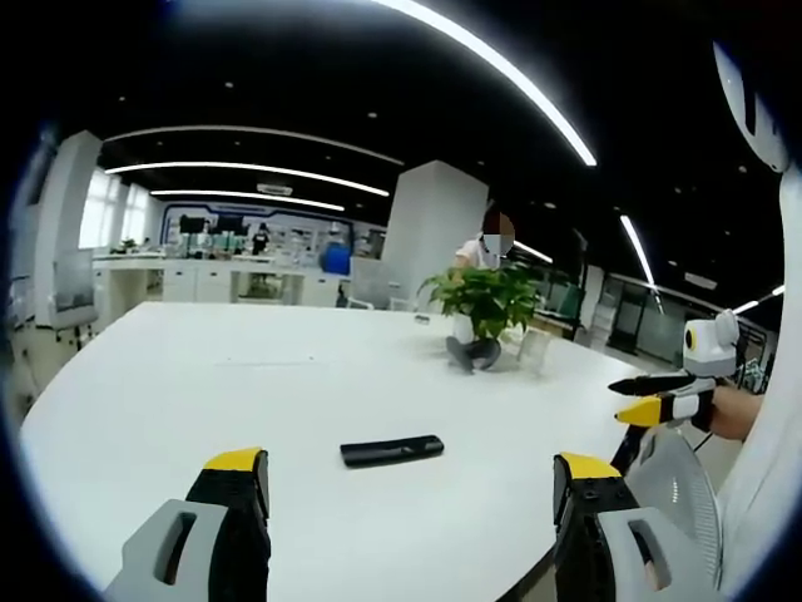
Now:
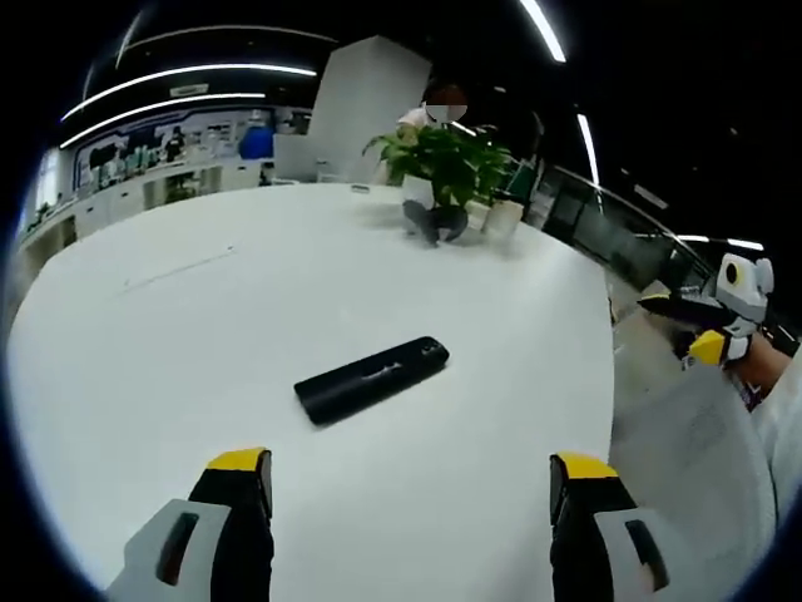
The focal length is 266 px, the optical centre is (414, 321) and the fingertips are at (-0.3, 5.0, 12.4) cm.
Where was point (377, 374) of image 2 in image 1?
[393, 450]
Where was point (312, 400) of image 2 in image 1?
[349, 456]
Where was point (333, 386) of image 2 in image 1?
[365, 451]
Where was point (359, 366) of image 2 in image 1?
[384, 444]
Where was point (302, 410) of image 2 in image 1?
[342, 461]
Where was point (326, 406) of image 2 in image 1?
[356, 460]
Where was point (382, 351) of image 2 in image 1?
[402, 439]
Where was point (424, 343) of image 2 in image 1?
[430, 438]
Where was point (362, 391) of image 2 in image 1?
[381, 457]
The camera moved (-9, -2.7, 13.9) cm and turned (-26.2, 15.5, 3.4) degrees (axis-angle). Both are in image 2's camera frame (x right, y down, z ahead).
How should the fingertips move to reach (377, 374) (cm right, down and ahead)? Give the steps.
Match in image 1: (393, 450)
Lens distortion: small
Corrected for the turn = (393, 450) rotated by (26.2, -15.5, -3.4) degrees = (326, 325)
Disparity in x = 326 - 377 = -51 px
Pixels from centre = 326 - 414 = -88 px
Depth = (focal length * move right - pixels from centre * move ahead) / disparity = (266 * (-9) - (-88) * 13.9) / (-51) = (-2394 - (-1223.2)) / (-51) = -1170.8 / (-51) = 23.0 cm
Right of the camera = (x - centre x) * depth / focal length = (377 - 414) * 23.0 / 266 = -3.2 cm
Down from the camera = (y - centre y) * depth / focal length = (374 - 321) * 23.0 / 266 = 4.6 cm
From the fingertips = (right, down, depth) - fingertips = (-3.2, 4.6, 23.0) - (-0.3, 5.0, 12.4) = (-2.9, -0.4, 10.6) cm
Would closing now pinch that exact spot? no
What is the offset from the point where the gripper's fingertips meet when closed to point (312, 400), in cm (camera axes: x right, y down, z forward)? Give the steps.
Match in image 1: (349, 456)
Lens distortion: too large to triangulate
Depth ~ 19.3 cm
Right of the camera ~ -8.0 cm
Down from the camera ~ 6.3 cm
From the fingertips = (right, down, depth) - fingertips = (-8.0, 6.3, 19.3) - (-0.3, 5.0, 12.4) = (-7.7, 1.3, 6.9) cm
Would closing now pinch that exact spot? no
